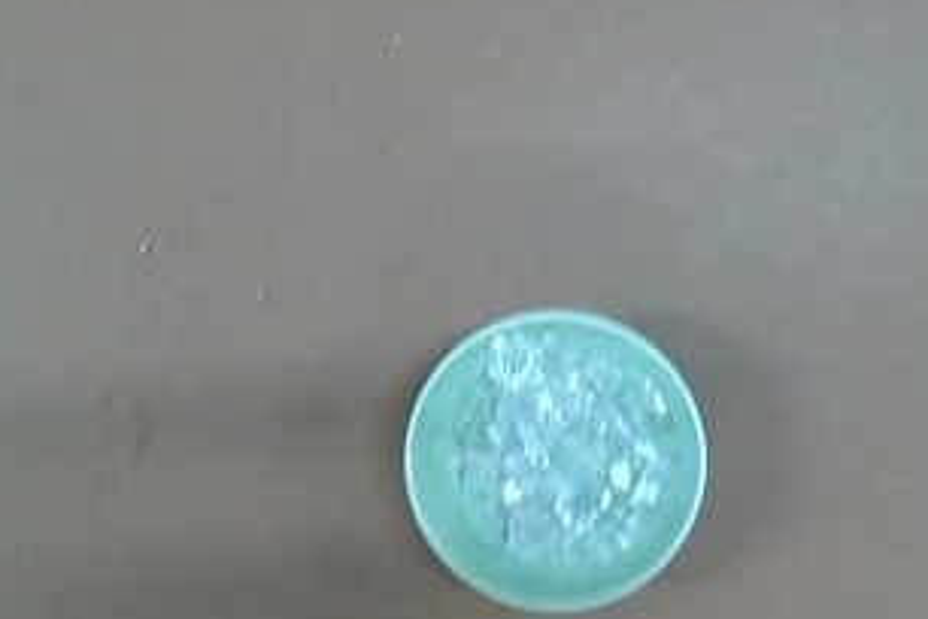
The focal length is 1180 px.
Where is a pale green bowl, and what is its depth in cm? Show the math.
Location: (462, 535)
Opposite edges: (404, 461), (705, 461)
Apparent size = 705 - 404 = 301 px
Physical size ≈ 13.8 cm
Distance from the camera = focal length * physical size / apparent size = 1180 * 13.8 / 301 = 54.1 cm
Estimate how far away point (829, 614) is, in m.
0.589
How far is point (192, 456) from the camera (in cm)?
57.7
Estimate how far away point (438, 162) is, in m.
0.559
